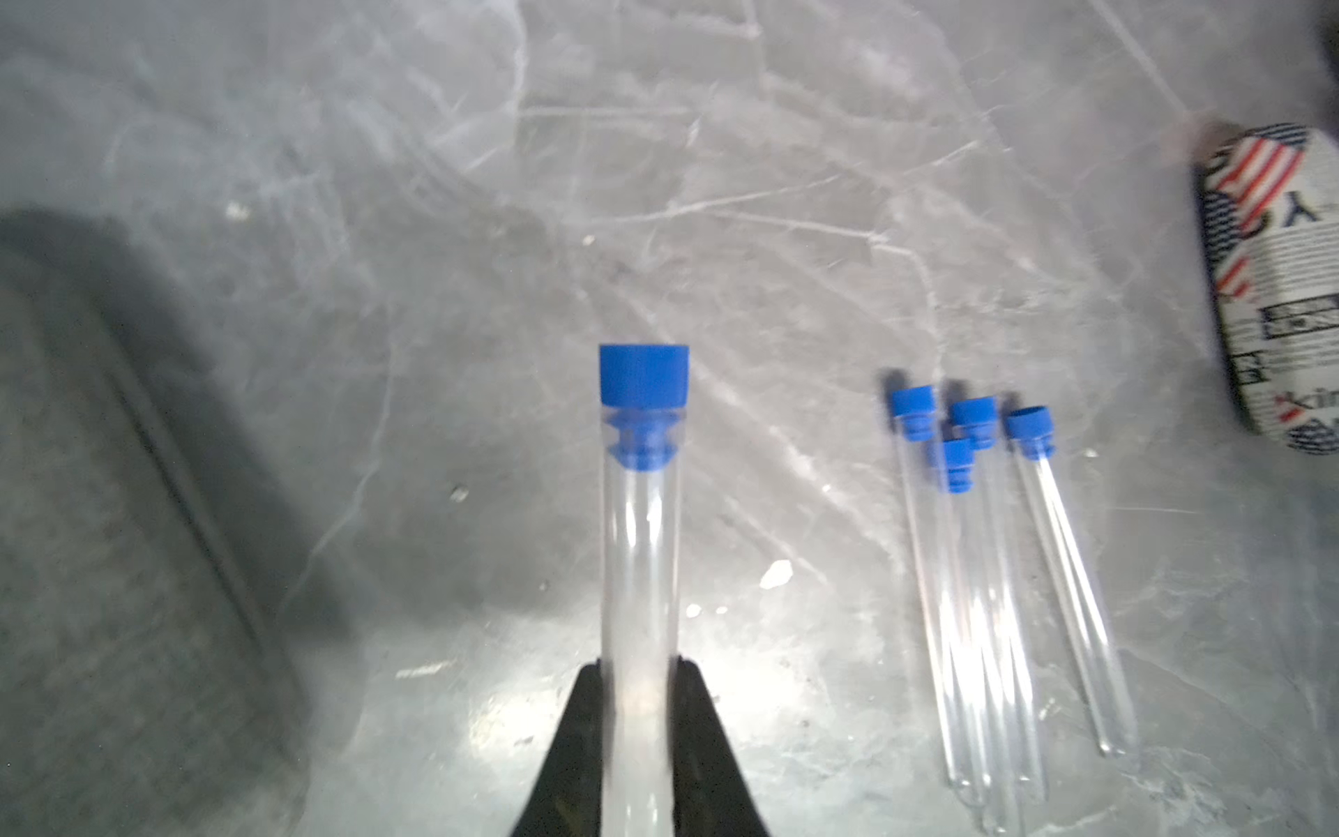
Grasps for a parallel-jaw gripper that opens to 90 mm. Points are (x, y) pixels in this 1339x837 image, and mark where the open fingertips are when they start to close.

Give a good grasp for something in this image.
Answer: [[946, 518], [952, 369]]

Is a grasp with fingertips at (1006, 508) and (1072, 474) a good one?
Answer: No

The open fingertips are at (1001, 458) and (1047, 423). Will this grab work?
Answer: Yes

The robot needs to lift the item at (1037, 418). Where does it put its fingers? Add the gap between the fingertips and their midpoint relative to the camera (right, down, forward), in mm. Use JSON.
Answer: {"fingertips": [[999, 474], [1041, 391]], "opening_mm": 45, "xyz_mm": [169, 5, 212]}

